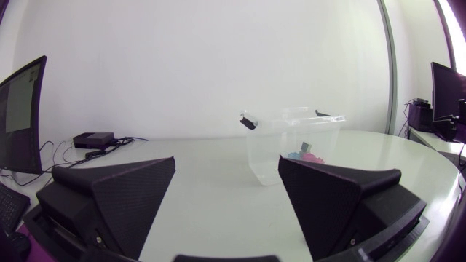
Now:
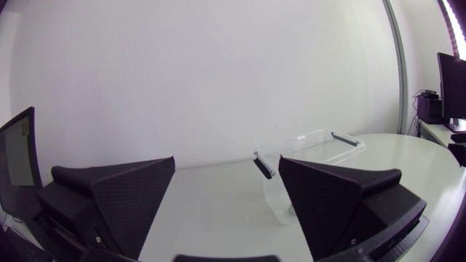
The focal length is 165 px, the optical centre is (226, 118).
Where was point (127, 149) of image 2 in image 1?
[122, 115]
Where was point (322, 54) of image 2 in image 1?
[316, 48]
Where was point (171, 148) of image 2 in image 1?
[163, 116]
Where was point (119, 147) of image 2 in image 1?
[114, 113]
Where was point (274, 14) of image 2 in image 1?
[275, 8]
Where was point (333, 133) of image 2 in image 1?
[316, 111]
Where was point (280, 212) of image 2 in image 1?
[262, 176]
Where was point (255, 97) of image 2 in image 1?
[249, 77]
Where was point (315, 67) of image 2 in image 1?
[308, 58]
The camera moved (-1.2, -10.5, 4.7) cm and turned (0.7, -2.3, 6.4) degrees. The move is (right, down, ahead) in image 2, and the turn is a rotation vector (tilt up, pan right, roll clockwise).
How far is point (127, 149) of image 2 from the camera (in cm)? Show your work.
Same point in image 1: (122, 115)
Lens distortion: too large to triangulate
Depth ≈ 72.7 cm
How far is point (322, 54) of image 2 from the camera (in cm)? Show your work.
Same point in image 1: (316, 48)
Lens distortion: too large to triangulate
Depth ≈ 70.4 cm
